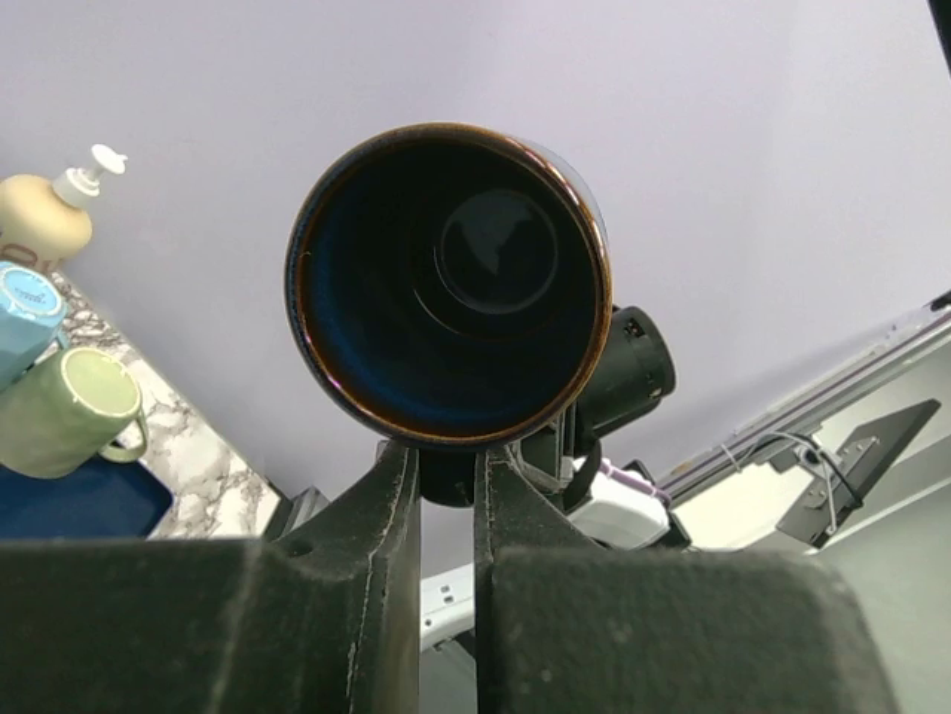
<question>Would the green mug at 75,402 need a longer hook than the dark mug at 448,275 to pull it in to the camera?</question>
<answer>yes</answer>
<question>Were the green mug at 75,402 swapped with the dark mug at 448,275, would the green mug at 75,402 move toward the right side of the frame?</question>
<answer>yes</answer>
<question>If the camera were pointing due south, would the dark mug at 448,275 be east or west of the green mug at 75,402?</question>
<answer>west</answer>
<question>Suppose a laser rangefinder on the camera measures both. Which reflection returns sooner, the dark mug at 448,275 or the green mug at 75,402?</question>
<answer>the dark mug</answer>
